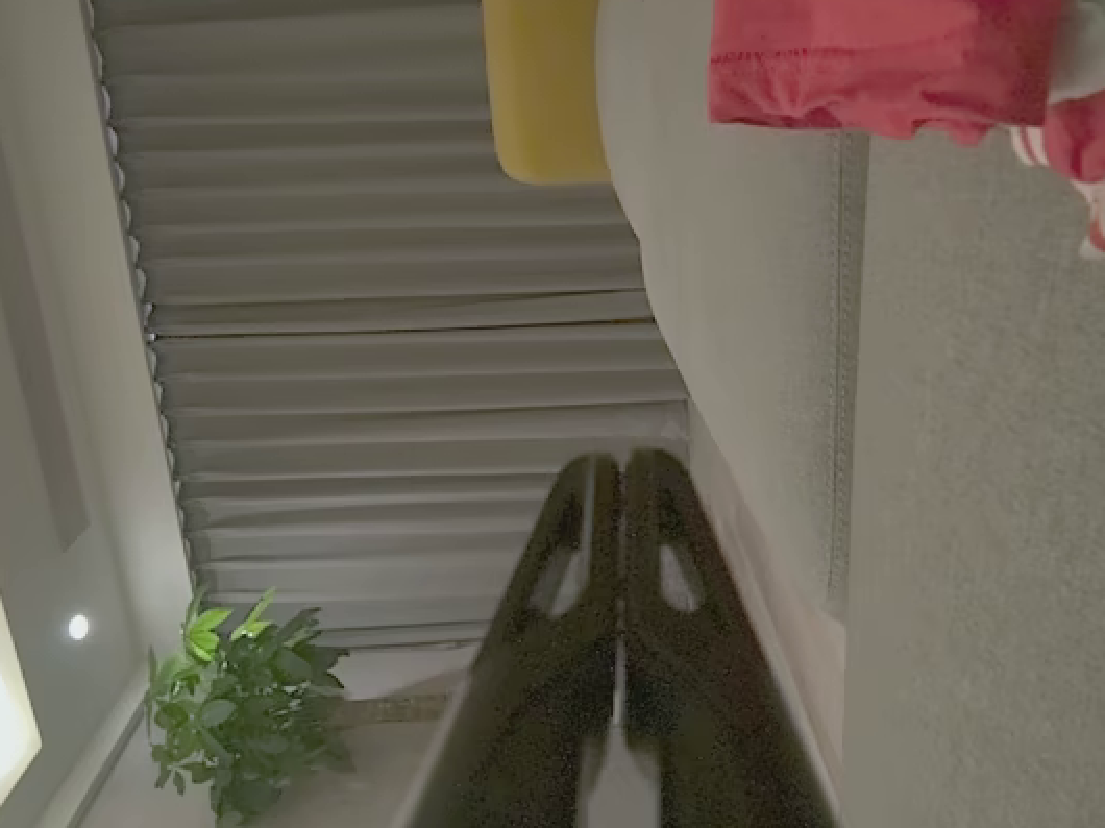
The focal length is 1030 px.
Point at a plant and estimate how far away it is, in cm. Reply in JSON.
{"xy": [244, 691], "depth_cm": 338.8}
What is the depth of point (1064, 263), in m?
0.218
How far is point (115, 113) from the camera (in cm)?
351.9
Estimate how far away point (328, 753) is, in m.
3.604
